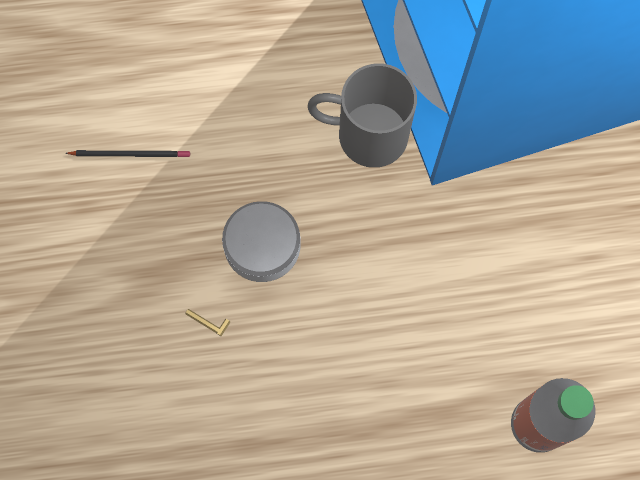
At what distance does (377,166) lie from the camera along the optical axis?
123.3cm

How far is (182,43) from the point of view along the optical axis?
4.195ft

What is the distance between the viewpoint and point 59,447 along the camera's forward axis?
114.6 centimetres

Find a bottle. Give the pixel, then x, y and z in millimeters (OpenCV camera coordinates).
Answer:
(553, 415), at (219, 164, 1015)

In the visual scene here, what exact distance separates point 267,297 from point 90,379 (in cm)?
21.0

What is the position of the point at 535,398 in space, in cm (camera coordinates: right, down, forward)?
(20.7, 15.2, 104.1)

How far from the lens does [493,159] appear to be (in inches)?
47.76

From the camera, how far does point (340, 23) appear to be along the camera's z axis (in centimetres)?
128.8

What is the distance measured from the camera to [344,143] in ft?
3.996

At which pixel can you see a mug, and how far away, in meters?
(373, 109), 1.252 meters

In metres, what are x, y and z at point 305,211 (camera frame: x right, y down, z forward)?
(-0.016, -0.032, 1.221)

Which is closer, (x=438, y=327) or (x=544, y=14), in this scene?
(x=544, y=14)

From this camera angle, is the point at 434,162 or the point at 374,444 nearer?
the point at 374,444

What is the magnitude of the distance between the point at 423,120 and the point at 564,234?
8.09 inches

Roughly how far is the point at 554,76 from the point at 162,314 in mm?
487

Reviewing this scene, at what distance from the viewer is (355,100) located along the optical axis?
1.228 meters

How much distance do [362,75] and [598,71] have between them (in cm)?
25.5

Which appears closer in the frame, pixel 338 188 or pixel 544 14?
pixel 544 14

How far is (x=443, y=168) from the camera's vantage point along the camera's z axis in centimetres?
118.4
